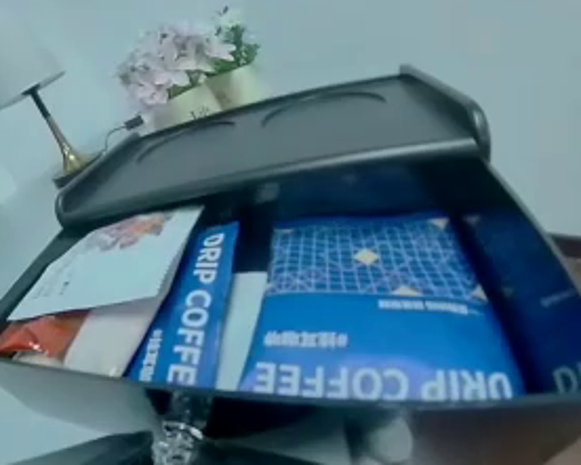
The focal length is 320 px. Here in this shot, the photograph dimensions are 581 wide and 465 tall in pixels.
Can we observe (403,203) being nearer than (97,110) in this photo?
Yes

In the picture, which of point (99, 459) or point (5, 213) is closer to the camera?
point (99, 459)

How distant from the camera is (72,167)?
55.3 cm

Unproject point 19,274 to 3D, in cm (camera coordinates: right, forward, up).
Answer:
(-30.0, 26.6, -4.0)

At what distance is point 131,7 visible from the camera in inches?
32.54

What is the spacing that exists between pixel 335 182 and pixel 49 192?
25.78 inches

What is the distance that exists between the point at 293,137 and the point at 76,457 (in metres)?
0.177

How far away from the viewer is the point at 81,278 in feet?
0.398

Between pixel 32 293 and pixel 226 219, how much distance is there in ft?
0.353

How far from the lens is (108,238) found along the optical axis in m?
0.140

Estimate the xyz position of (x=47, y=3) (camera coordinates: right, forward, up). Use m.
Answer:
(-0.751, 0.792, 0.869)

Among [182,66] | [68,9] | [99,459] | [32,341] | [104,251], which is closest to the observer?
[99,459]

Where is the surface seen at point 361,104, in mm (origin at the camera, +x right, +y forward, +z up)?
(47, 209, 80)

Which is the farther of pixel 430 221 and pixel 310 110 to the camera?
pixel 310 110

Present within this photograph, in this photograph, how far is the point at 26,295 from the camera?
11.7 centimetres

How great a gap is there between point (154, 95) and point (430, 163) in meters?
0.428

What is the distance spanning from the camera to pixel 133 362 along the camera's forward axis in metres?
0.102

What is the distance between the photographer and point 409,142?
140 mm

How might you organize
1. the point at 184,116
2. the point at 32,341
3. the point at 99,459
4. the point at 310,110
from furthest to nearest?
the point at 184,116, the point at 310,110, the point at 32,341, the point at 99,459

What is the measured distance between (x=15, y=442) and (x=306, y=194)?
202mm

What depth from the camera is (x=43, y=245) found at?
1.031ft

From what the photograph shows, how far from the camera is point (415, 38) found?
929 mm

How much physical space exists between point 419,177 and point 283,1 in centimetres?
107.8
